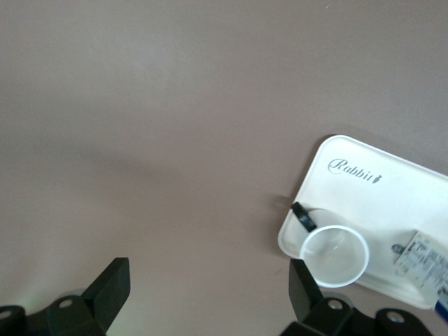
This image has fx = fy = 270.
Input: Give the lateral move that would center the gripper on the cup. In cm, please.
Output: Right by 19.5 centimetres.
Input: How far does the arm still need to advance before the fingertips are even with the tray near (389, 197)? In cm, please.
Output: Approx. 27.9 centimetres.
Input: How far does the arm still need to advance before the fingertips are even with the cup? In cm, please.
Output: Approx. 28.9 centimetres.
